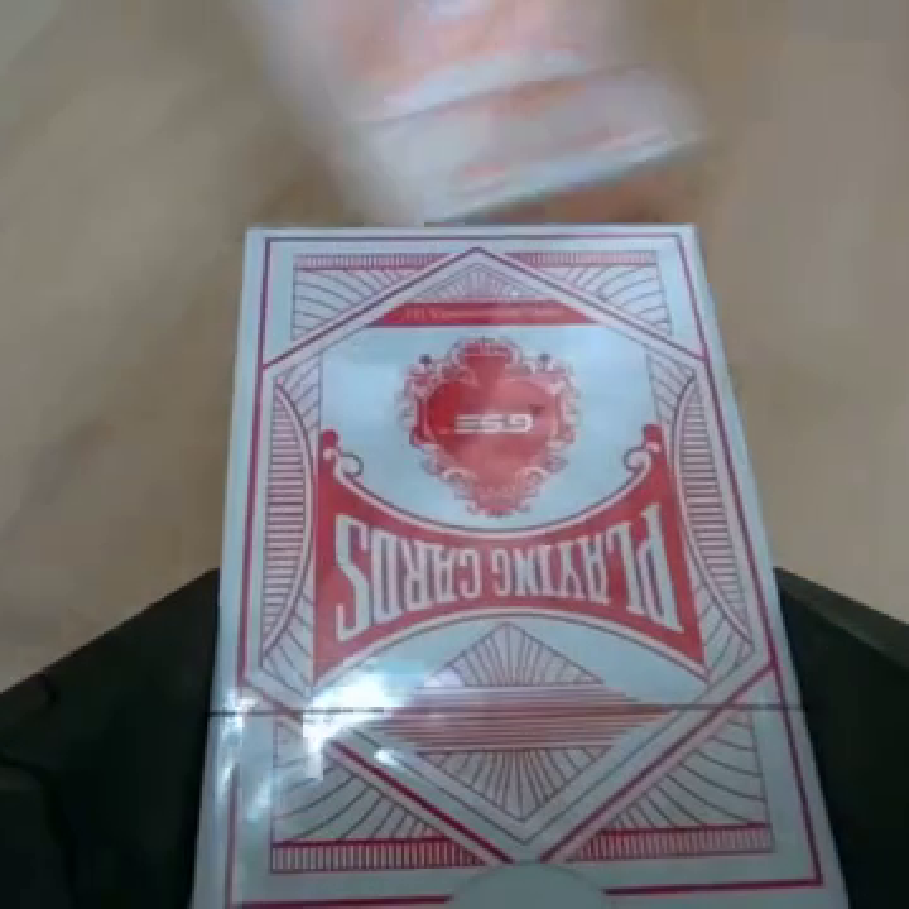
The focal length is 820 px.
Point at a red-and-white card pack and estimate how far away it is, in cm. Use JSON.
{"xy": [511, 728], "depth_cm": 8.6}
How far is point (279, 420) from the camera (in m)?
0.099
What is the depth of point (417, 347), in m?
0.106
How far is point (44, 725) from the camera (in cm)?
6.4
